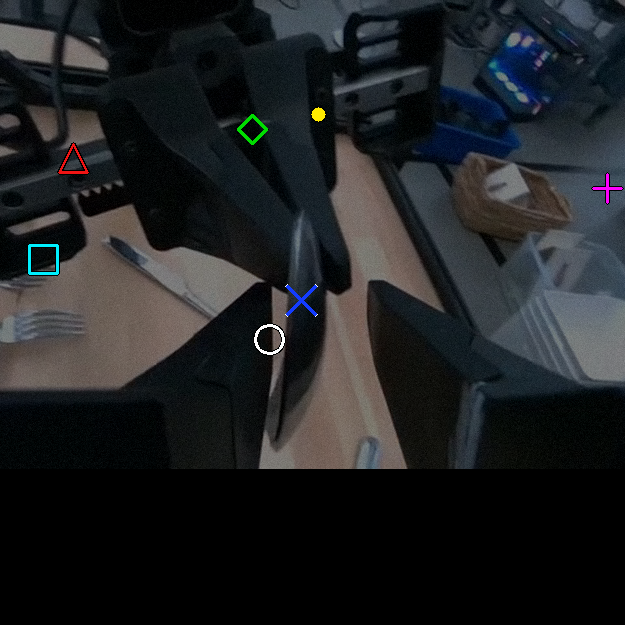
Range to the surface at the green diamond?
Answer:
13.9 cm
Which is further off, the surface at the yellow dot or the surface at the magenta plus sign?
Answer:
the surface at the magenta plus sign
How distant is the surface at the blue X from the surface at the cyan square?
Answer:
10.9 cm
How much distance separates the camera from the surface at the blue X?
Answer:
8.5 cm
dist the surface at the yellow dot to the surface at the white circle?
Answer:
8.2 cm
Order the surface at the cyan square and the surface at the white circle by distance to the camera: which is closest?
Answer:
the surface at the white circle
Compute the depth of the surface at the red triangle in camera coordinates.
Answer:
13.3 cm
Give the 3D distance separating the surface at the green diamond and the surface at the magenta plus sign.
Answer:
331.1 cm
